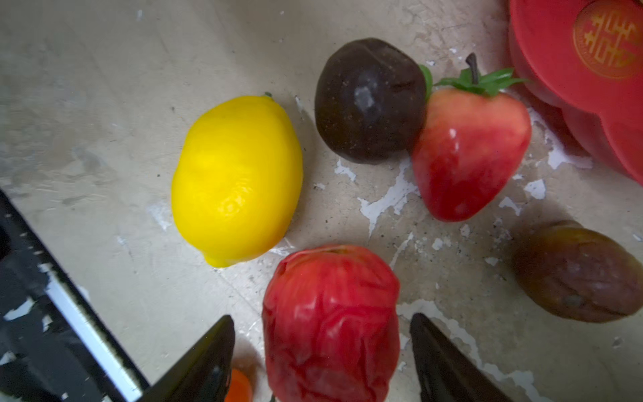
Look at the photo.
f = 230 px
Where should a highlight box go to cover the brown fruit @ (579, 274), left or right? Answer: right
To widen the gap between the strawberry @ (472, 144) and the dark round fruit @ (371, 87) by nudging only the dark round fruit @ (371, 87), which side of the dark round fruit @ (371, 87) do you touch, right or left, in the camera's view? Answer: right
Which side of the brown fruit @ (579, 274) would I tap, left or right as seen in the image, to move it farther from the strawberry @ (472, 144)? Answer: left
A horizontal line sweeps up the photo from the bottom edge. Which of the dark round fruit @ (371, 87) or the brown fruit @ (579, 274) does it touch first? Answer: the brown fruit
